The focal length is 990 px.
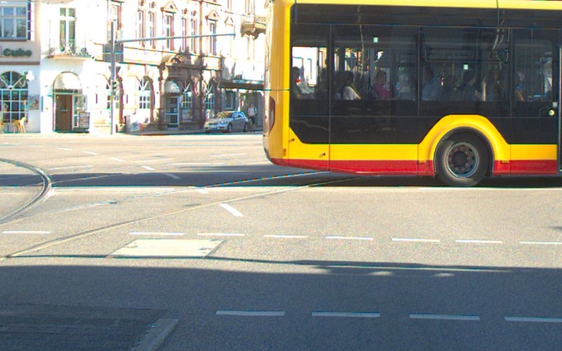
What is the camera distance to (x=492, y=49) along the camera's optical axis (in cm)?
1921

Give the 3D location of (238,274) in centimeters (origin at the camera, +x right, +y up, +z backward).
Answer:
(-35, -80, -862)

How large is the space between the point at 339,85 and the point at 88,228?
335 inches

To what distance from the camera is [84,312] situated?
707cm

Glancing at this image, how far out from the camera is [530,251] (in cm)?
1001

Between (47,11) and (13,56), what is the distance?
10.3ft

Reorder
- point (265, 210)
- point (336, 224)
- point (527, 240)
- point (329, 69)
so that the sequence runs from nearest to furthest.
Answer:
point (527, 240)
point (336, 224)
point (265, 210)
point (329, 69)

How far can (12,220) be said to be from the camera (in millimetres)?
12208

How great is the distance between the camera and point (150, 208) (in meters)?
13.5

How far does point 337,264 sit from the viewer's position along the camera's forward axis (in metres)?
9.00

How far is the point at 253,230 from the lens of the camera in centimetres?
1128

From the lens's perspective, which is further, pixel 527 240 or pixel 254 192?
pixel 254 192

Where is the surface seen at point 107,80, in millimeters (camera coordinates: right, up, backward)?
(-10489, 5572, -61590)

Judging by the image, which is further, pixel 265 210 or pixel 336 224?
pixel 265 210

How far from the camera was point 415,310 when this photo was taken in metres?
7.26

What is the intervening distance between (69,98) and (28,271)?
179 feet

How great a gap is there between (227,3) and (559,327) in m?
72.7

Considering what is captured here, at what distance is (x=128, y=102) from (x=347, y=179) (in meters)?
47.3

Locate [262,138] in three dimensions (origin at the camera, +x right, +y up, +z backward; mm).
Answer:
(-296, 598, -16801)

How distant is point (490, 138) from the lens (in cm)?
1704

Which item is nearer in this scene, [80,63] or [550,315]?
[550,315]

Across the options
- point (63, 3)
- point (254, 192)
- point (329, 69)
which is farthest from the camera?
point (63, 3)

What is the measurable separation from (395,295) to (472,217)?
5136 millimetres
